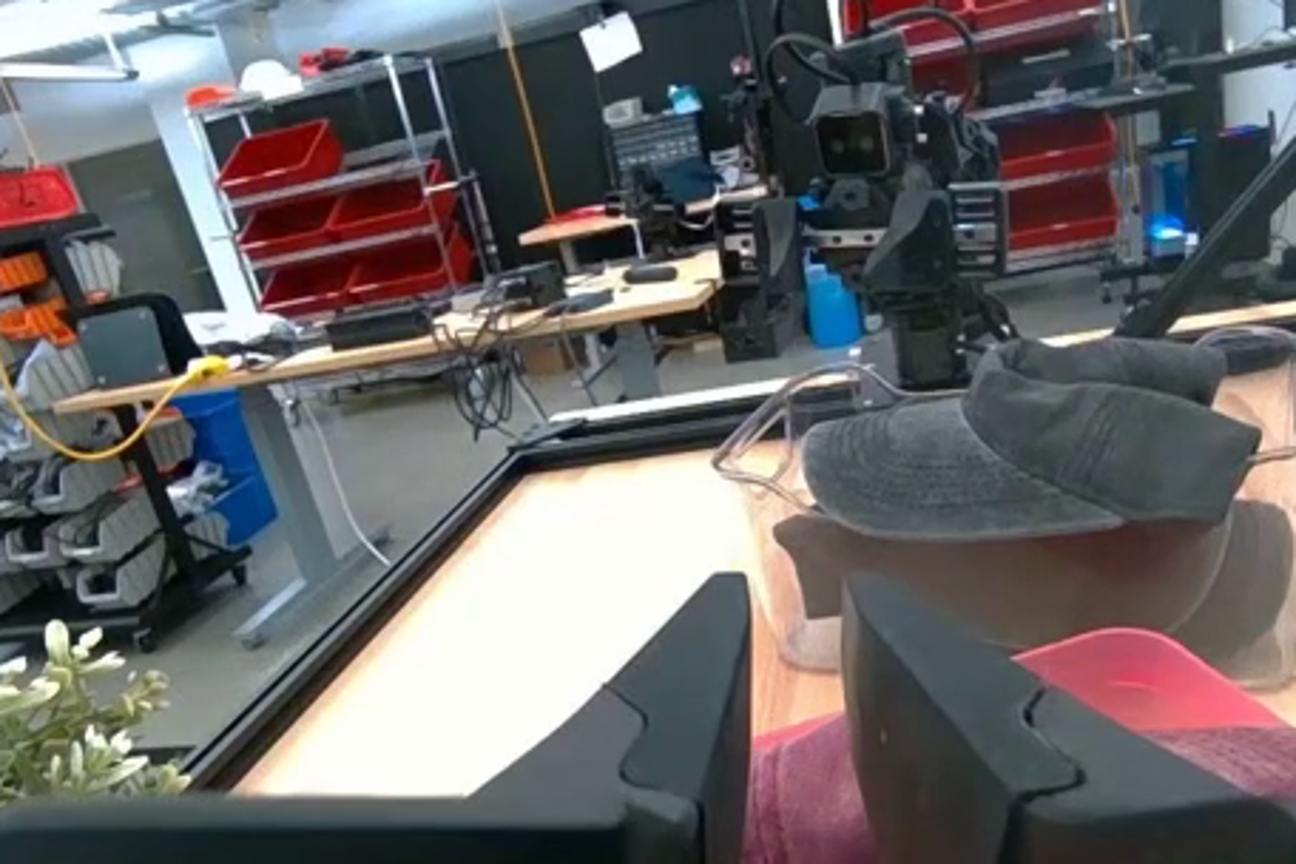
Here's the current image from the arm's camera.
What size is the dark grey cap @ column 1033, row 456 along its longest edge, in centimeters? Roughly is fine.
18 centimeters
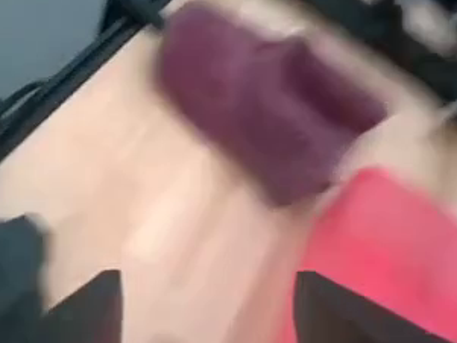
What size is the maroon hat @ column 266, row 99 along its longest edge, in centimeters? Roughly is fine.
18 centimeters
